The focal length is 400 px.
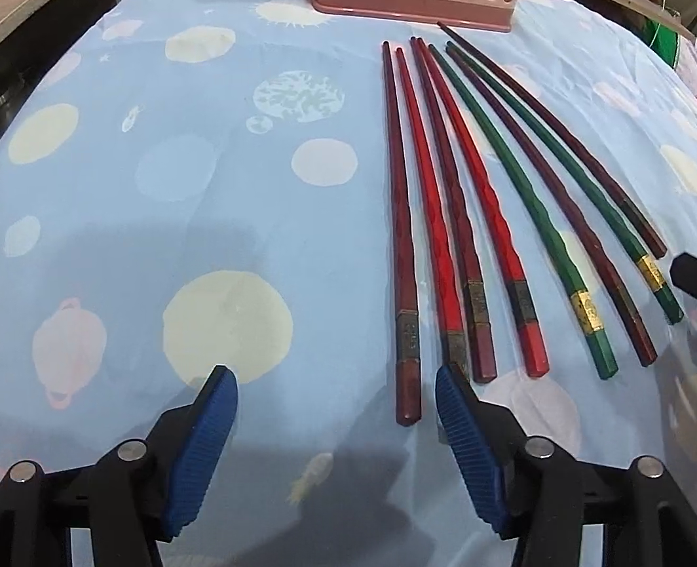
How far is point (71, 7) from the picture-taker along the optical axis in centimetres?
36.5

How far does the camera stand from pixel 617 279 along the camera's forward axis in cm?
16.3

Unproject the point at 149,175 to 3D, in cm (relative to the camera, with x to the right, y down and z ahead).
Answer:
(-9.4, -5.0, 16.8)

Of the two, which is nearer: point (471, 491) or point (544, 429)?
point (471, 491)

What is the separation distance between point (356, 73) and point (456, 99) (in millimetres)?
63

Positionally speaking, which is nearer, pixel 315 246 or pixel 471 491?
pixel 471 491

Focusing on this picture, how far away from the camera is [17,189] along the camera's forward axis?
0.159m

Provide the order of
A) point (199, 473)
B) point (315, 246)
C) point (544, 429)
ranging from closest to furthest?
point (199, 473) → point (544, 429) → point (315, 246)

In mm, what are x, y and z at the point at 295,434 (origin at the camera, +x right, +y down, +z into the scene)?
(-17, 49, 124)

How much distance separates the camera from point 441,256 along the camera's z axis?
0.160m

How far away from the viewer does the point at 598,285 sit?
16.4 centimetres

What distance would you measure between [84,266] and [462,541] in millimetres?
177

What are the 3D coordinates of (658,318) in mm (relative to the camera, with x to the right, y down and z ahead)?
(157, 20, 159)

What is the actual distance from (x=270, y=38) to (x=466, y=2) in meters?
0.175

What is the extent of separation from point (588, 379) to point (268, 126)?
0.622 feet

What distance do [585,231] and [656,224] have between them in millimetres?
69

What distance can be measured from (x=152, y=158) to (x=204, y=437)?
14.3 cm

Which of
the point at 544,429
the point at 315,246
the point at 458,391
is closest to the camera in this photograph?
the point at 458,391

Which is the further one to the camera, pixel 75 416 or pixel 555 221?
pixel 555 221

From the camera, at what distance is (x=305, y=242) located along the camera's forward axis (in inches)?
6.27

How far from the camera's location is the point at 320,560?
104 millimetres

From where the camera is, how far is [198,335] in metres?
0.136

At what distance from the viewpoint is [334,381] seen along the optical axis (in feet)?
0.440
